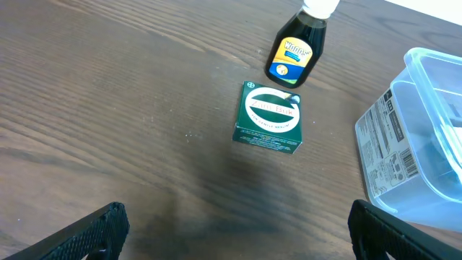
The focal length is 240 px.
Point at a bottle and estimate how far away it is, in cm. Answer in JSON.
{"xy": [296, 53], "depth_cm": 25.2}
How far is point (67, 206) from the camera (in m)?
0.18
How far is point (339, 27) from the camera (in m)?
0.40
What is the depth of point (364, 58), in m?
0.36
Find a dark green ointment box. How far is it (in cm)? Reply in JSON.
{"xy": [268, 122], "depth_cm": 22.4}
